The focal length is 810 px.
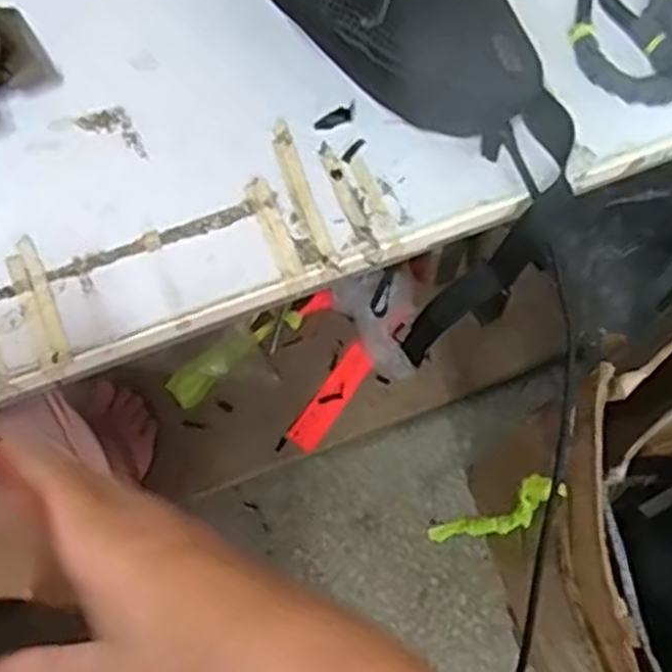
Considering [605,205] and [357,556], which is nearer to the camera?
[605,205]

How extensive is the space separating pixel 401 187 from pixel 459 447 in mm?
750

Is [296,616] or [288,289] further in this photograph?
[288,289]

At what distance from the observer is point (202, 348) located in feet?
3.35

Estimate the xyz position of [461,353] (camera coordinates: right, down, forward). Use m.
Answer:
(0.157, 0.023, 1.020)

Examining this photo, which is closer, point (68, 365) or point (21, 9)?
point (68, 365)

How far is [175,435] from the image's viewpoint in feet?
3.38

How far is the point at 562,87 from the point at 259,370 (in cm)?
59.6

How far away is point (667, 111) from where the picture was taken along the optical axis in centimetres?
51.0

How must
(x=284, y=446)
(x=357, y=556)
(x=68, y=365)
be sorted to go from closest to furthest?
(x=68, y=365), (x=284, y=446), (x=357, y=556)

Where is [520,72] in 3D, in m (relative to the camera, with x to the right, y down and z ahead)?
(0.108, -0.154, 0.483)

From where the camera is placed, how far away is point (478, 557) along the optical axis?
3.689 ft

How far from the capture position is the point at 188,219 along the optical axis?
49.3 centimetres

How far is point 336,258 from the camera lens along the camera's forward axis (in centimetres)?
48.4

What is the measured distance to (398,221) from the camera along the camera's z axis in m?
0.49

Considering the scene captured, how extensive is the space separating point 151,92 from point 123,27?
0.178 ft

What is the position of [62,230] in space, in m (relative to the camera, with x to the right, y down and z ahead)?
(-0.163, -0.062, 0.487)

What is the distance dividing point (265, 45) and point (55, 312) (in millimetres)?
217

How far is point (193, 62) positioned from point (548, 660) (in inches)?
26.14

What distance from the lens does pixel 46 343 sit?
465mm

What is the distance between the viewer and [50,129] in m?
0.51

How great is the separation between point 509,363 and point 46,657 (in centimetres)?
82.9

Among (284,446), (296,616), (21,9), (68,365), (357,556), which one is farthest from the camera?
(357,556)
